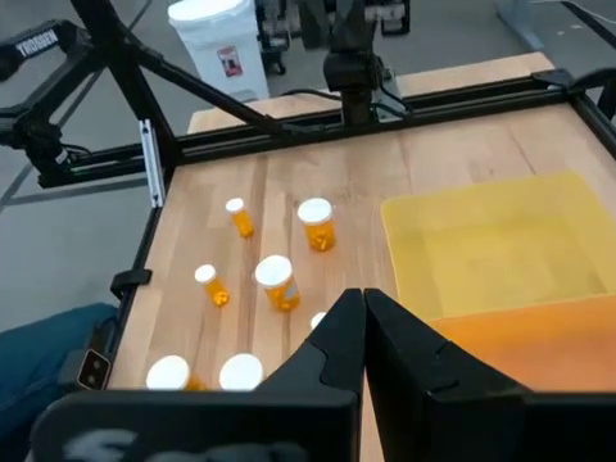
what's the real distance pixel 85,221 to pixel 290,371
They're about 2298 mm apart.
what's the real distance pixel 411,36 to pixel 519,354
They're about 2764 mm apart.
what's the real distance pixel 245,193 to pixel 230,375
They're about 357 mm apart.
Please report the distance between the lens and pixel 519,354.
Approximately 438 mm.
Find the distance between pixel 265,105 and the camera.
About 861 mm from the camera.
